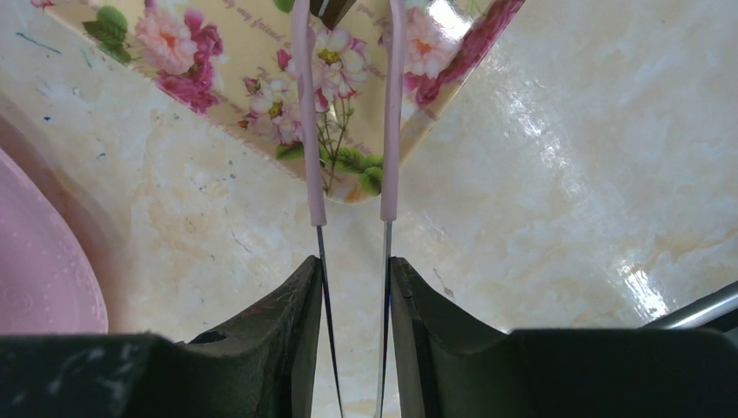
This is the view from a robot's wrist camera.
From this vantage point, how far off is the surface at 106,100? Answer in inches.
8.0 in
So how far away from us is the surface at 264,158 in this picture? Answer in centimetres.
20.5 cm
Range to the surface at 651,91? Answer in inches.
7.0 in
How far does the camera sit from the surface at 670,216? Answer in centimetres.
19.6 cm
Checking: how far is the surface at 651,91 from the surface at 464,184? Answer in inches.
3.8 in
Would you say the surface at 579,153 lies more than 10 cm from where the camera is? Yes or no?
yes
